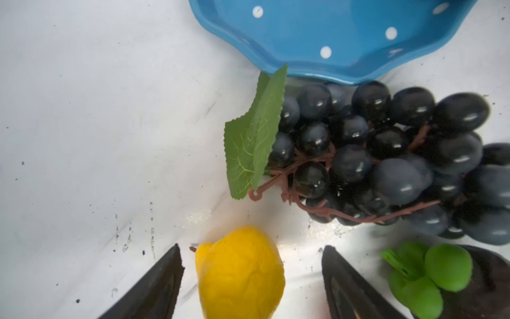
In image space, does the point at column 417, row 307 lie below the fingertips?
yes
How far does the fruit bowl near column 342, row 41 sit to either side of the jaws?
5.8 centimetres right
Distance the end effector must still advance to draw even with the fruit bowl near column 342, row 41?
7.2 centimetres
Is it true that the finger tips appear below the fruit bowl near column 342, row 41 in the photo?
yes
